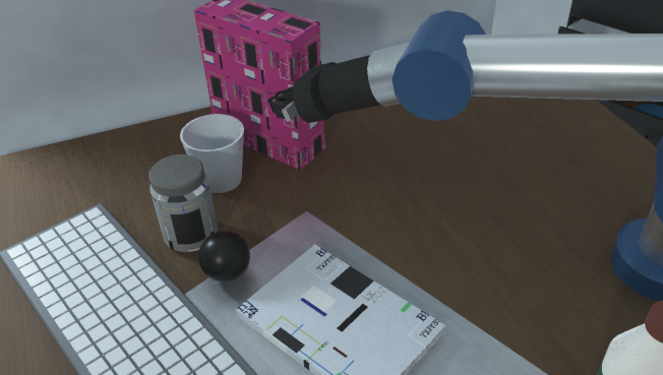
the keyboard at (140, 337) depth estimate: 67.1 cm
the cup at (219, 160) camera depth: 81.3 cm
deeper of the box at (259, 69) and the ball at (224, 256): the box
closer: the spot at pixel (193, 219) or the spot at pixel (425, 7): the spot at pixel (193, 219)
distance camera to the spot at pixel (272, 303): 70.2 cm
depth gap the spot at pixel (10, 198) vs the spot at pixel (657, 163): 19.9 cm
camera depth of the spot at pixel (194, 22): 100.7 cm
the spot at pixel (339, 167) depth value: 89.2 cm
